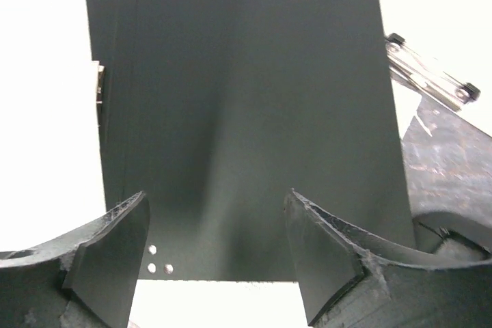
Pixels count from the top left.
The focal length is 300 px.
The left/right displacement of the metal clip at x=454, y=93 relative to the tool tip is 22 centimeters right.
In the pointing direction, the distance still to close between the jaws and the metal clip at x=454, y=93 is 14 centimeters.
